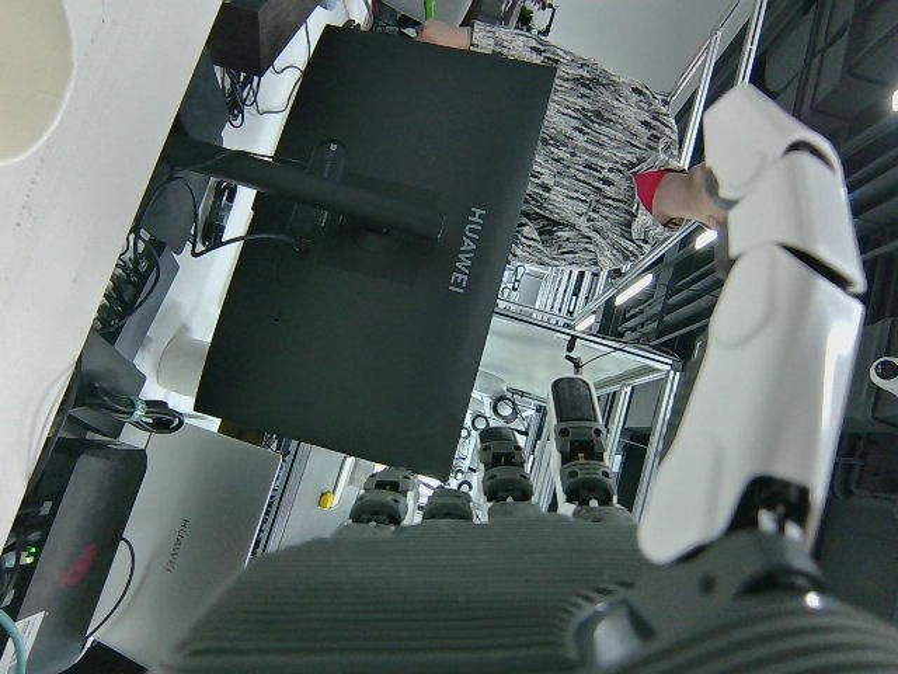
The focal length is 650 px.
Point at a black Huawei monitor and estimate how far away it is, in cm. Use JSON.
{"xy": [347, 343], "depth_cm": 75.2}
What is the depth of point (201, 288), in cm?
95.9
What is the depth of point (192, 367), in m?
0.877
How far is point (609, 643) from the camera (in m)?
0.095
